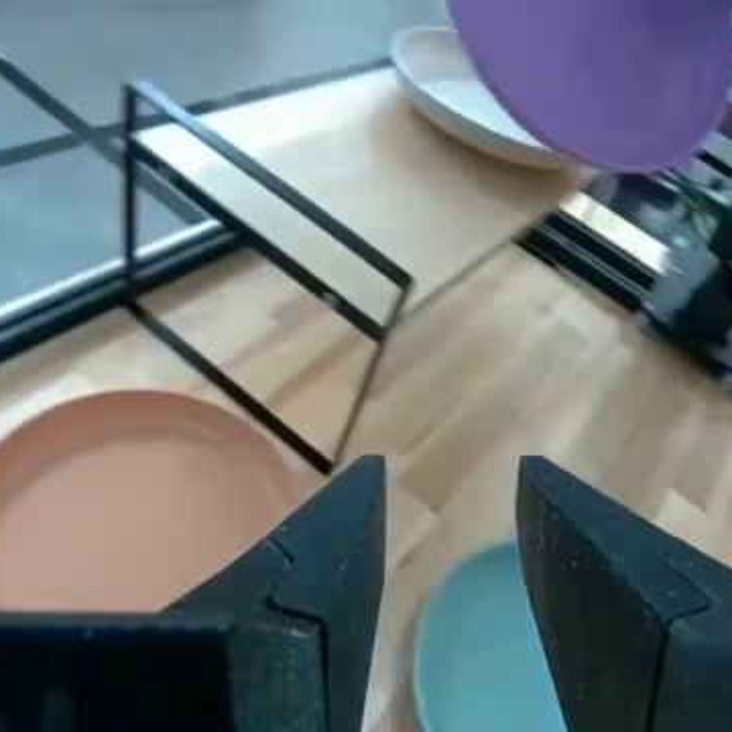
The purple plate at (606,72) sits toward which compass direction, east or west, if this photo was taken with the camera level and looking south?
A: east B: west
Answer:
B
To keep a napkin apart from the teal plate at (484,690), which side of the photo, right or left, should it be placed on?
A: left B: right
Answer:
A
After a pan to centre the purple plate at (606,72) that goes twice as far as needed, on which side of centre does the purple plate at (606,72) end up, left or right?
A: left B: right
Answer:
A
